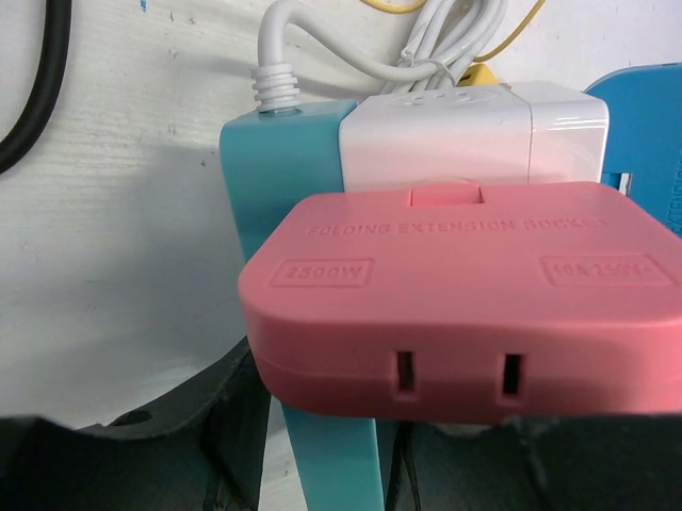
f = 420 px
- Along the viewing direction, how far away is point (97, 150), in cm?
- ~15.4 cm.
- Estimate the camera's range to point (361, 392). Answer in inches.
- ~2.6 in.
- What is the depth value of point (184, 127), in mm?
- ~172 mm.
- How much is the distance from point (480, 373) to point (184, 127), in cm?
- ~15.9 cm.
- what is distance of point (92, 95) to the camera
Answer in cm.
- ~15.2 cm.
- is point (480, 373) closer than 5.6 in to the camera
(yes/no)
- Yes.
